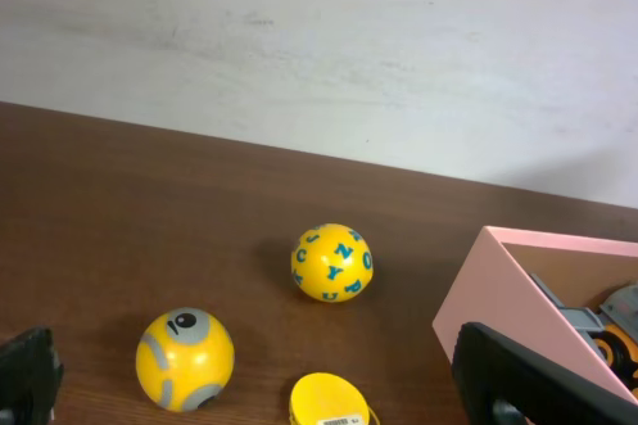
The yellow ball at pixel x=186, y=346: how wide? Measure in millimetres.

Approximately 56 millimetres.

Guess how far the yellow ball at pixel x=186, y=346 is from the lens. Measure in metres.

Approximately 0.227 metres.

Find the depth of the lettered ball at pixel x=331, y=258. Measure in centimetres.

Approximately 31.9 centimetres.

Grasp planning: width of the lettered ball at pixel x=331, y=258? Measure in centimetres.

Approximately 6.2 centimetres.

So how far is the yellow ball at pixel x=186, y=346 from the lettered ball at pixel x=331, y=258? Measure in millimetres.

Approximately 136 millimetres.

